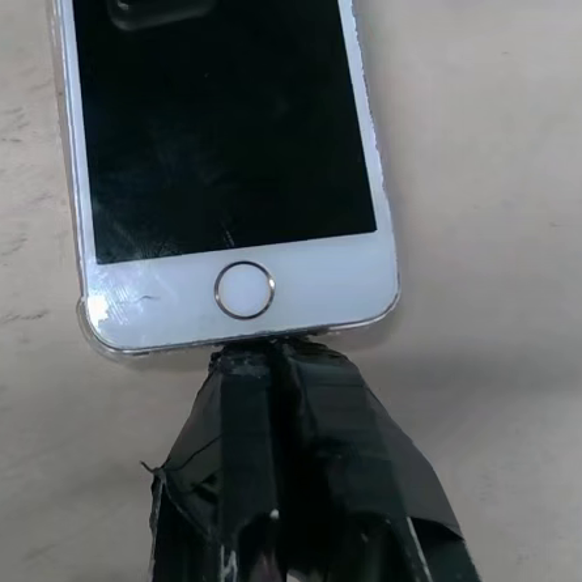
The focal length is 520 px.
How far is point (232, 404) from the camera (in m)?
0.07
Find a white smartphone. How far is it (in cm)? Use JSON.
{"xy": [230, 212], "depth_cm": 9.5}
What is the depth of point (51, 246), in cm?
10.5
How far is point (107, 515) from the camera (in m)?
0.10
